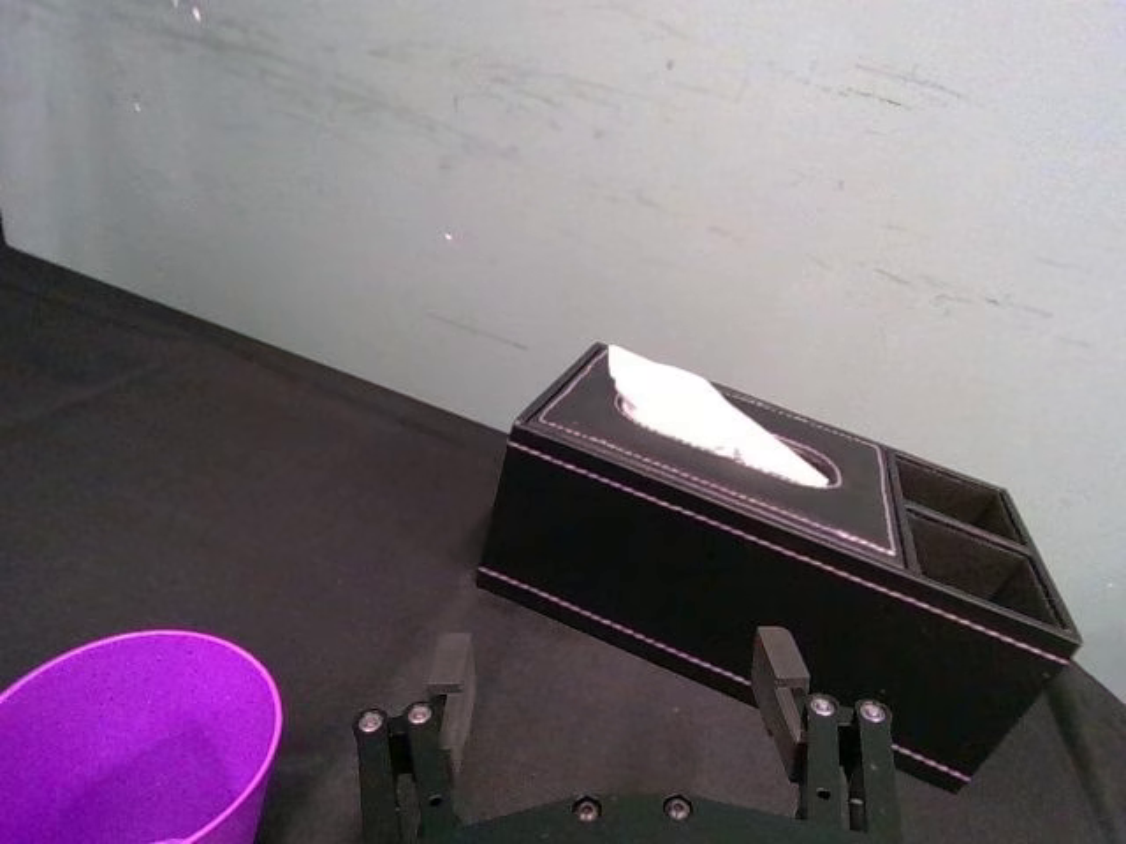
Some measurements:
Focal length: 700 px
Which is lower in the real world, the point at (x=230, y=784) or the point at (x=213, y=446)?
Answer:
The point at (x=213, y=446) is lower.
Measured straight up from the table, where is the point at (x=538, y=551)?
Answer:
It's 36 millimeters up.
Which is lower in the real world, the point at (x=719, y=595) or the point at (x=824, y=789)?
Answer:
The point at (x=719, y=595) is lower.
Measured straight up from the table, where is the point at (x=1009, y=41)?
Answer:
Its height is 317 millimeters.
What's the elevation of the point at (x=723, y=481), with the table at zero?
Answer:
It's 96 millimeters up.
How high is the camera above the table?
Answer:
It's 243 millimeters up.
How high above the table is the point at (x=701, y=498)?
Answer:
It's 95 millimeters up.
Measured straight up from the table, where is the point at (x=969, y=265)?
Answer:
It's 160 millimeters up.
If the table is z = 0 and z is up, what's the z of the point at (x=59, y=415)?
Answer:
Its height is 0 millimeters.
